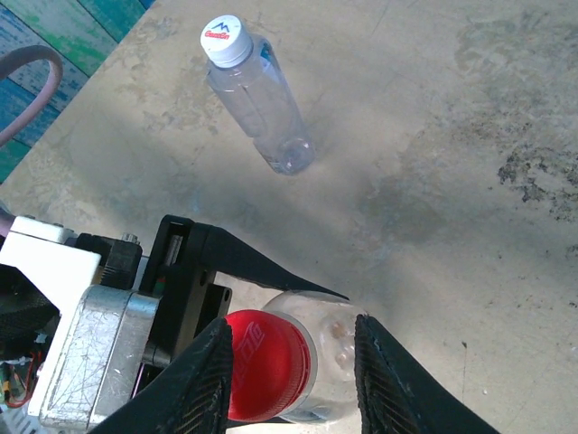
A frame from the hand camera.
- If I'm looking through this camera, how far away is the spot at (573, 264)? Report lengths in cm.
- about 29.0 cm
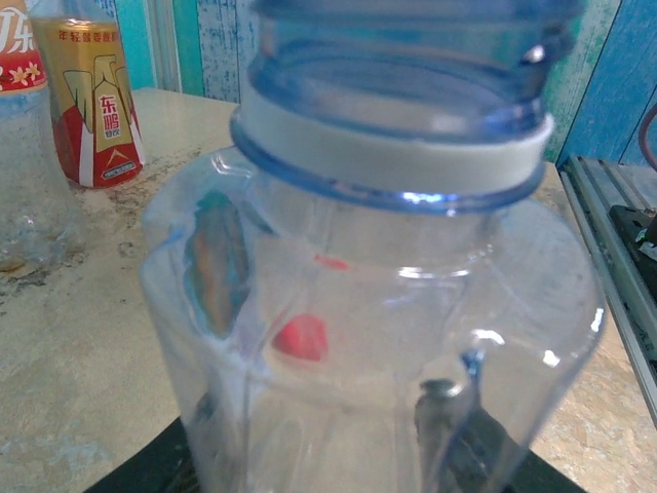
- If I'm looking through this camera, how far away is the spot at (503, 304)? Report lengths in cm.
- about 25.9 cm
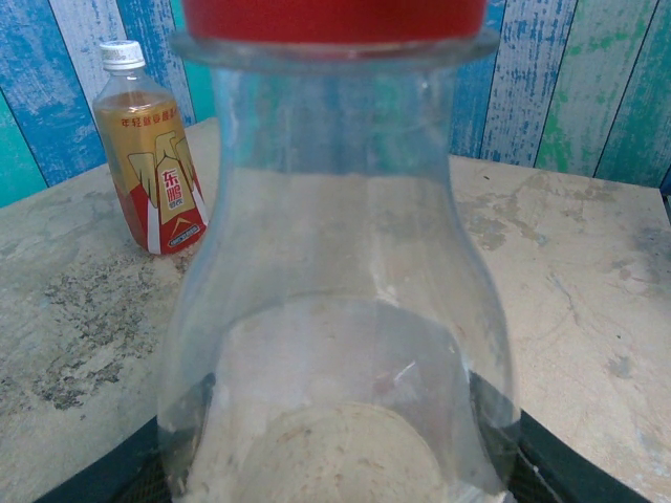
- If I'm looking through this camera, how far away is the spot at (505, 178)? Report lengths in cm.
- about 52.9 cm
